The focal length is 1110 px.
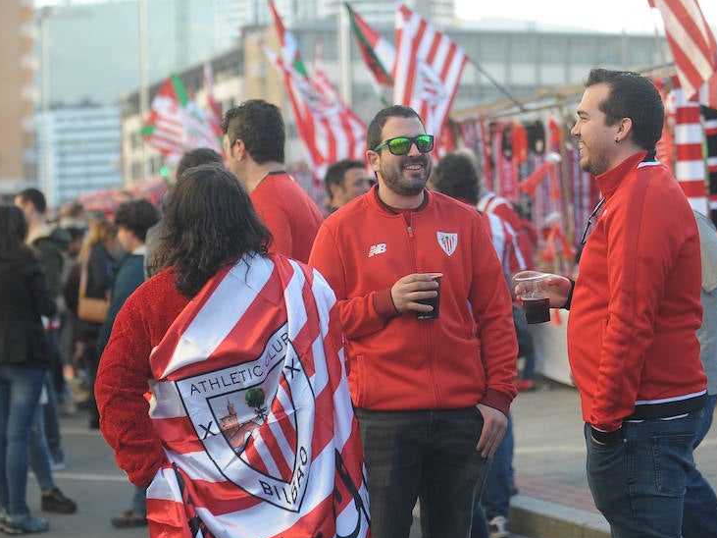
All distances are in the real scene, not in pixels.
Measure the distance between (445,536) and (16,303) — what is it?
4.04 metres

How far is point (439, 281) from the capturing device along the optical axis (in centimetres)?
414

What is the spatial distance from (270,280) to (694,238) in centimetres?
138

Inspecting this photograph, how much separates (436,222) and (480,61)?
2860 inches

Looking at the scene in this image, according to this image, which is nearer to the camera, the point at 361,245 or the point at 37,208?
the point at 361,245

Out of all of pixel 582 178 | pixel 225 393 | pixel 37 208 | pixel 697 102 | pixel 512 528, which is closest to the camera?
pixel 225 393

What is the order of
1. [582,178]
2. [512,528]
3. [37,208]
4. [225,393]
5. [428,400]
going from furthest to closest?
[582,178]
[37,208]
[512,528]
[428,400]
[225,393]

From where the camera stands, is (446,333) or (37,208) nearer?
(446,333)

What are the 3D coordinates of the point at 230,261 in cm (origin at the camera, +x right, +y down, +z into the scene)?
(-40, -2, 352)

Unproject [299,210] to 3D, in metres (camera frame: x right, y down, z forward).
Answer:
(-0.28, -0.28, 5.30)

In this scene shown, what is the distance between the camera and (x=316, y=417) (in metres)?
3.51

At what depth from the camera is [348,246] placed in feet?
14.0

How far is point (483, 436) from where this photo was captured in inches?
160

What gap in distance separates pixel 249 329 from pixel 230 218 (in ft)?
1.19

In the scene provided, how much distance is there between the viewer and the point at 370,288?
4.23 m

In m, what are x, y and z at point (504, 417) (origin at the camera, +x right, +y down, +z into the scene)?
(0.54, 0.55, 4.12)

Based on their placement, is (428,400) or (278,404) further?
(428,400)

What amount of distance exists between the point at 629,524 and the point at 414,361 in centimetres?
99

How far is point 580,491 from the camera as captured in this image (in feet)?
23.0

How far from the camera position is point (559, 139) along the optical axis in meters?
13.9

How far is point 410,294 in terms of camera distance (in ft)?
13.0

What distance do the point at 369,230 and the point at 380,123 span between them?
17.2 inches

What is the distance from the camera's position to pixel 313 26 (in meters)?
70.1
